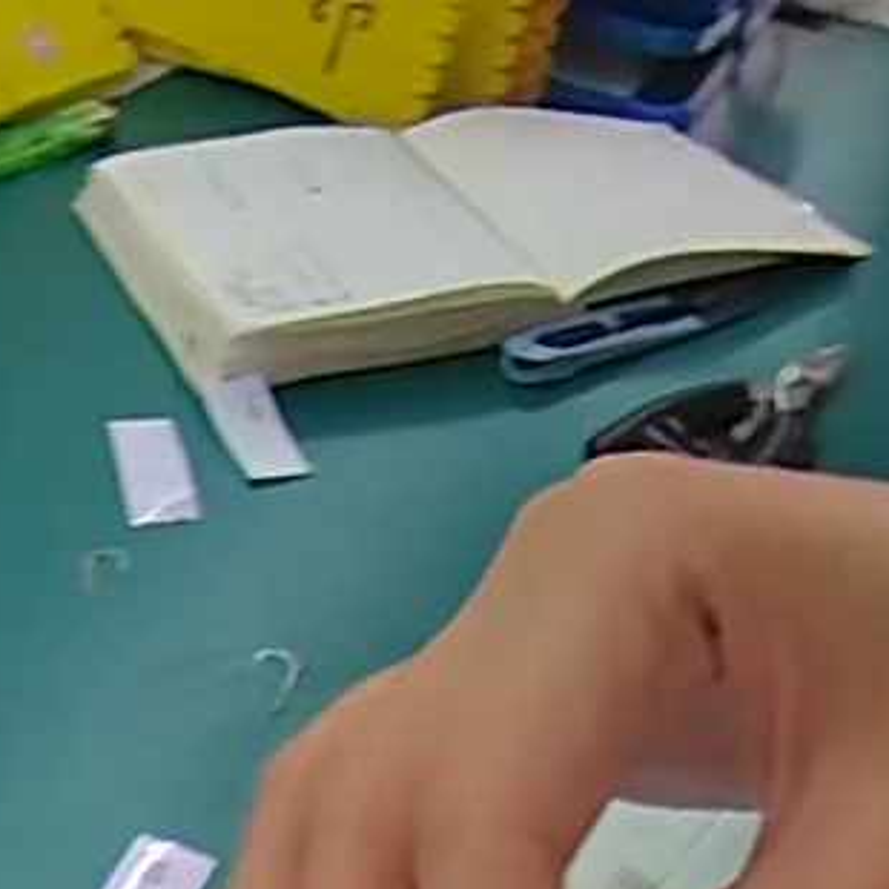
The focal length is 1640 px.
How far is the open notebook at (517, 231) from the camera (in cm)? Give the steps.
Edge pixels: (133, 301), (813, 206)
Real span ≈ 23.1 cm
Span in pixels = √((813 − 133)² + (301 − 206)²) = 687 px
Distance = focal length × real span / span in pixels = 1640 × 23.1 / 687 = 55.1 cm
